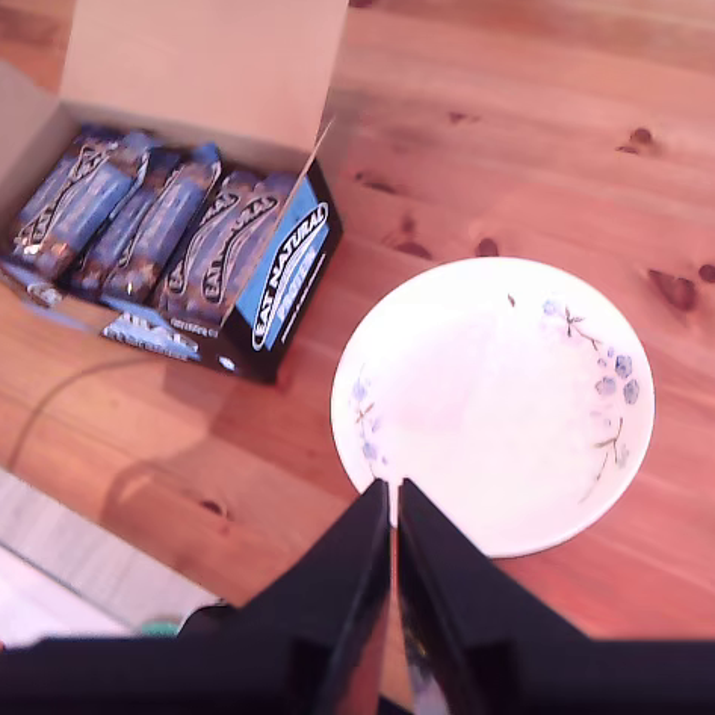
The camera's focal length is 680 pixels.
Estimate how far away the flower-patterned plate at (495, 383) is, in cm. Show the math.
Real size ≈ 19.1 cm
Opposite edges: (357, 328), (637, 468)
Apparent size = sqrt((637 - 357)^2 + (468 - 328)^2) = 313 px
Distance from the camera = focal length * real size / apparent size = 680 * 19.1 / 313 = 41.5 cm
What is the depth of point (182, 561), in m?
0.45
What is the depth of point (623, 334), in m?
0.42
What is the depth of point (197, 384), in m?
0.50
